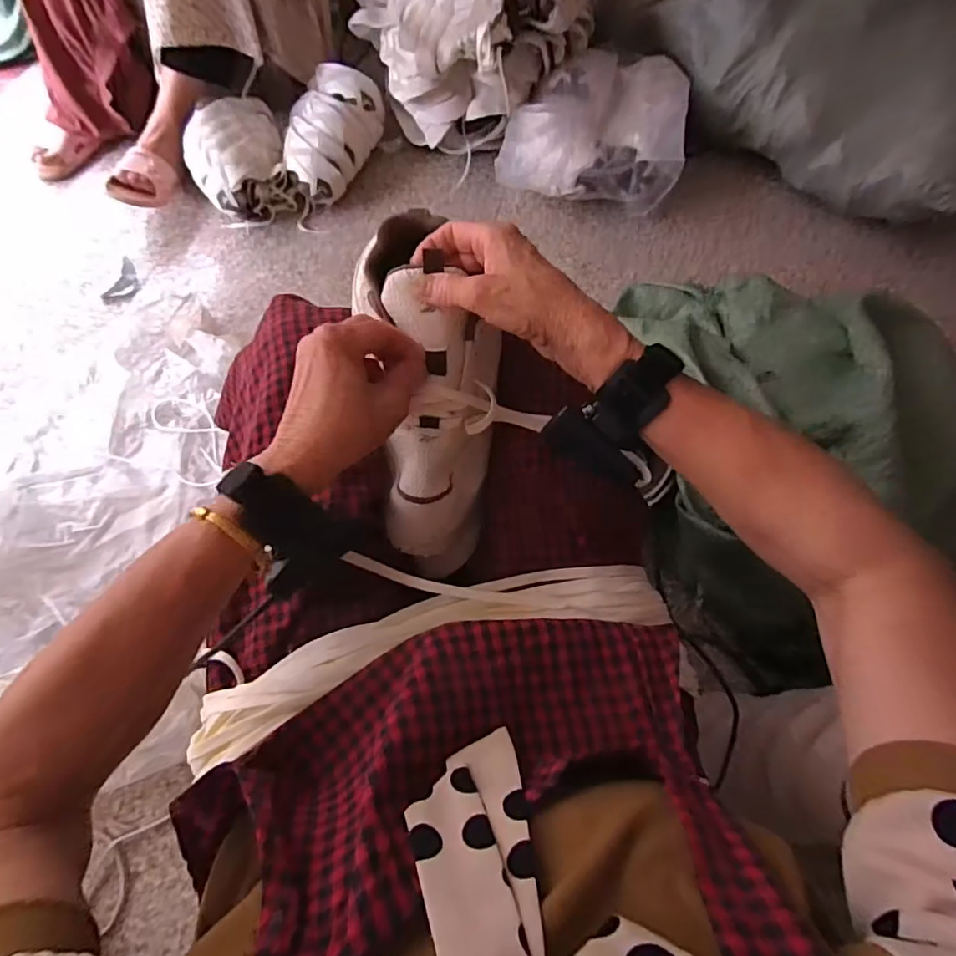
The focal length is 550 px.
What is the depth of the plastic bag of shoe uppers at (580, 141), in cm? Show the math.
Edge pixels: (494, 161), (684, 161)
Actual span ≈ 39.6 cm
Span in pixels = 684 - 494 = 190 px
Distance = focal length · actual span / span in pixels = 550 · 39.6 / 190 = 114.6 cm
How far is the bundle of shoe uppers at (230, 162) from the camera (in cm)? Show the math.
Edge pixels: (232, 96), (232, 217)
Actual span ≈ 24.0 cm
Span in pixels = 217 - 96 = 121 px
Distance = focal length · actual span / span in pixels = 550 · 24.0 / 121 = 109.1 cm
